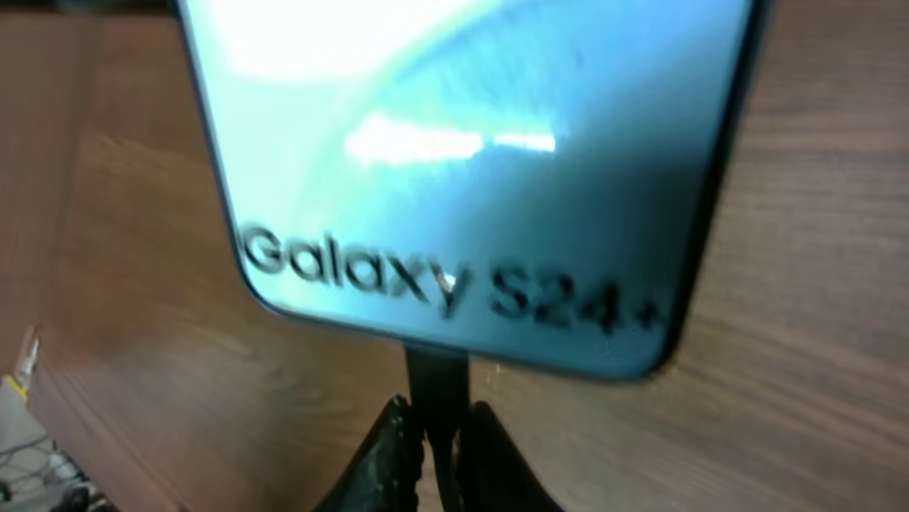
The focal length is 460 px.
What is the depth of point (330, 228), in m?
0.07
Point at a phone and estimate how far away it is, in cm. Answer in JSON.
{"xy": [472, 147], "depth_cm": 5.5}
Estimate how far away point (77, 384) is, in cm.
60.6
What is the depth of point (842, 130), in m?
0.24
